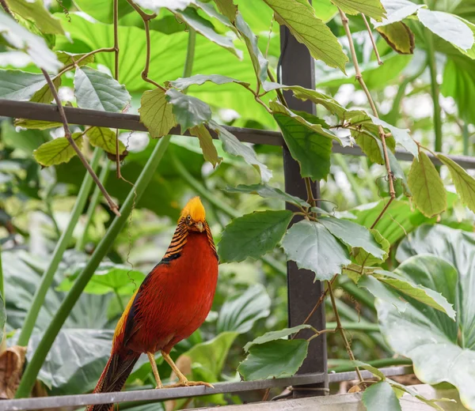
Input: Which is nearer to us in this shot, the thick green stalk seen at 89,271 or the golden pheasant?
Output: the golden pheasant
Input: Distance of the green leaf seen at 105,280 from the lens?
Output: 5.2 feet
